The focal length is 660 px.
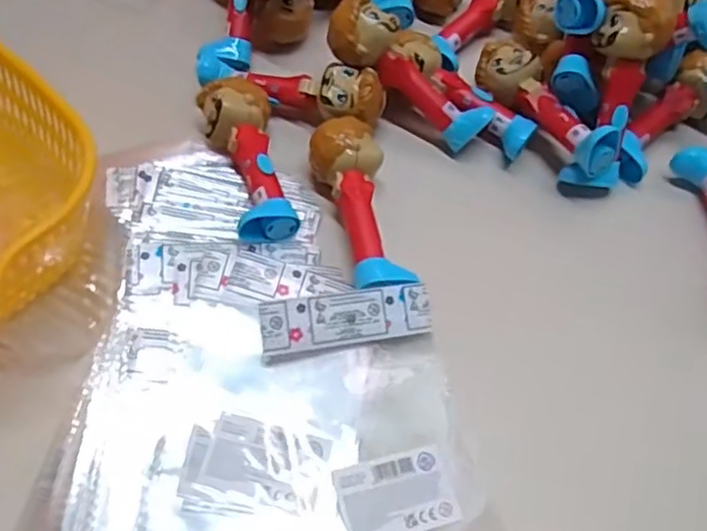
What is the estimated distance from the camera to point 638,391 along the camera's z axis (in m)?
0.44

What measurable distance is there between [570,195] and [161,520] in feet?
1.07

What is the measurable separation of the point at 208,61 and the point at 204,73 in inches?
0.54

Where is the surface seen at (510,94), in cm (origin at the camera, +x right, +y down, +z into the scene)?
(10.9, -11.9, 45.9)

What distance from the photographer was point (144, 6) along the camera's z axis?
0.53 meters

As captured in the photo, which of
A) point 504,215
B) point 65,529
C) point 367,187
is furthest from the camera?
point 504,215

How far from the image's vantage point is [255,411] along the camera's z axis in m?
0.34

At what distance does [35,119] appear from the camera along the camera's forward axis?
15.98 inches

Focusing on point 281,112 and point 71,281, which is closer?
point 71,281

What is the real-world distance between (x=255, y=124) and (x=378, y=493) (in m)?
0.24

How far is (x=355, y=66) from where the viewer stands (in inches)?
17.48

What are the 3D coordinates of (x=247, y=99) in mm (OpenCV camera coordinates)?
(-69, -108, 427)

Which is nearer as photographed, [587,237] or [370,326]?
[370,326]

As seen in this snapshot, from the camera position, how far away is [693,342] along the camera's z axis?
1.389ft

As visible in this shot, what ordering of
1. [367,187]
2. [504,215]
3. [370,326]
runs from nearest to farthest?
[370,326] → [367,187] → [504,215]

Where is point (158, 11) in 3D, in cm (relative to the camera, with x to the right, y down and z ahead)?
(-15.6, -20.3, 52.8)

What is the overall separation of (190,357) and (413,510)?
0.14 m

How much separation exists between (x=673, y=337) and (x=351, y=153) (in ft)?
0.79

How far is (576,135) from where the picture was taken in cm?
42.6

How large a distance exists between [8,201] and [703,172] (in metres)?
0.46

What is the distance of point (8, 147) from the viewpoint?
42.4cm

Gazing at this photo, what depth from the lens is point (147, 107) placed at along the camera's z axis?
471 mm

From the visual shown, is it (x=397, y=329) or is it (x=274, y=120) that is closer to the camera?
(x=397, y=329)
